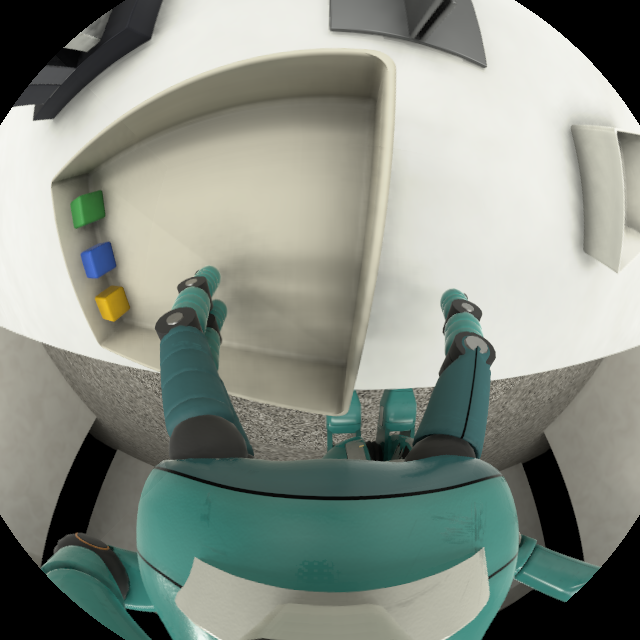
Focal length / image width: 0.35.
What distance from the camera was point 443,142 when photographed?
0.345 ft

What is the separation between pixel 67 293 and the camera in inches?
7.05

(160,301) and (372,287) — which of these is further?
(160,301)

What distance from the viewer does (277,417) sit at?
175.2 cm

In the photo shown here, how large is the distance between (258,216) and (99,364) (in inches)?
113.51

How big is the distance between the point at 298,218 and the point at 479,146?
0.486 ft

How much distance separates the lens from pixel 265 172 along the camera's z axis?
0.335 ft

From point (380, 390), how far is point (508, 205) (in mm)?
1529

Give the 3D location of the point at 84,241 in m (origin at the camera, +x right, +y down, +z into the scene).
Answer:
(-0.226, -0.075, 0.122)

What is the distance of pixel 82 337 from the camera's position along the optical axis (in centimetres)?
22.7

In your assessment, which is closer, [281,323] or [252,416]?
[281,323]

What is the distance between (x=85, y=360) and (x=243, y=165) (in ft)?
10.52

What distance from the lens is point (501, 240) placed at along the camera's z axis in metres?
0.14

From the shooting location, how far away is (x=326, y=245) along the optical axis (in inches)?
4.78

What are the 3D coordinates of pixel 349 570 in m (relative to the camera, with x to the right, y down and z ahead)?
(0.004, 0.030, 0.015)

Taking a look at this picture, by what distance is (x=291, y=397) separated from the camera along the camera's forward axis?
0.14m

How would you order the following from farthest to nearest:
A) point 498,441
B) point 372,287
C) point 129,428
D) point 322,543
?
point 129,428, point 498,441, point 372,287, point 322,543

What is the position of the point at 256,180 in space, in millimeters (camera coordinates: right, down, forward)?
(-35, -77, 105)

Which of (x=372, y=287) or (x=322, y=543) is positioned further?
(x=372, y=287)

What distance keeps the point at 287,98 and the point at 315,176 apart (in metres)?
0.05

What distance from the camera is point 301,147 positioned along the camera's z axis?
0.09 m

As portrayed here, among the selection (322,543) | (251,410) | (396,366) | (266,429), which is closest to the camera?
(322,543)

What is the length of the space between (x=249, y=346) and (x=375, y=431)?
2.04 metres
